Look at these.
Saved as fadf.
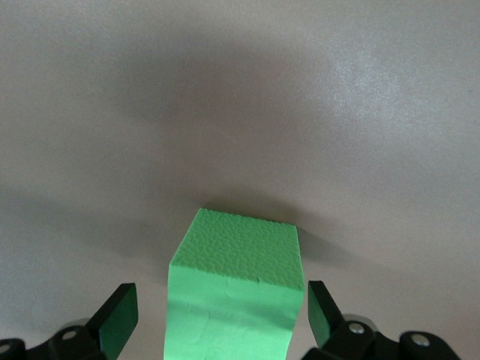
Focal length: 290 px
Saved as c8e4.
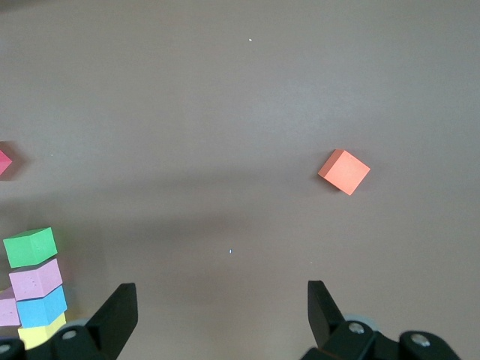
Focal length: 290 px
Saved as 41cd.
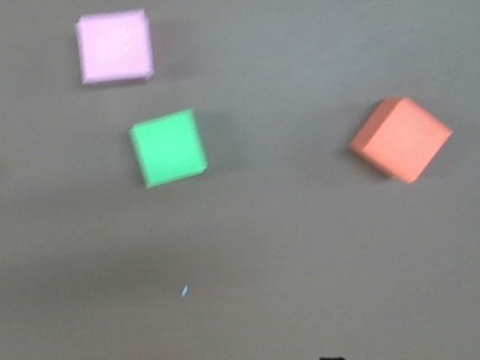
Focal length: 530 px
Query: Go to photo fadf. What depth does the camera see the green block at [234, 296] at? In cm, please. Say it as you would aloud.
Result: twelve centimetres
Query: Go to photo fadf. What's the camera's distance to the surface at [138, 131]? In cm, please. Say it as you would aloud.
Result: sixteen centimetres
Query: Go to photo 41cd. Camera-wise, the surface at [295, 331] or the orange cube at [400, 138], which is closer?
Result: the orange cube at [400, 138]
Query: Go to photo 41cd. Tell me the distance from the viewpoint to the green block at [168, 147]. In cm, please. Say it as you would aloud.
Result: fifty-two centimetres
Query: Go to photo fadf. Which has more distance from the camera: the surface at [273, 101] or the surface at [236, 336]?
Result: the surface at [273, 101]
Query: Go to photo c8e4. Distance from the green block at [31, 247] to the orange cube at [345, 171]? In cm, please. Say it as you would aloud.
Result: sixty-four centimetres
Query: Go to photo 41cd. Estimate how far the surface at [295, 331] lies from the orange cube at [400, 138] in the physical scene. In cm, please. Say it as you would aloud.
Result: twenty-five centimetres
